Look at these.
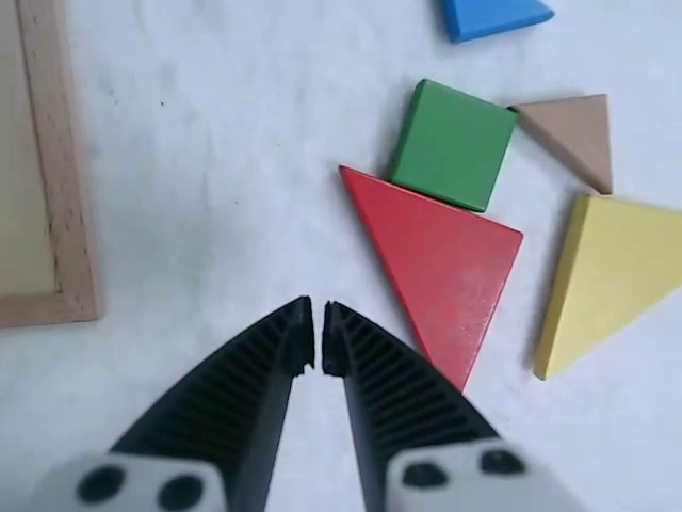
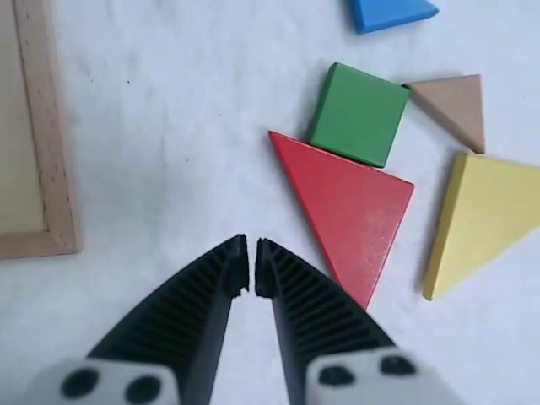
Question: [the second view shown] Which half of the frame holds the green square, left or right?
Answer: Right.

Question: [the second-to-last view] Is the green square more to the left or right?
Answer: Right.

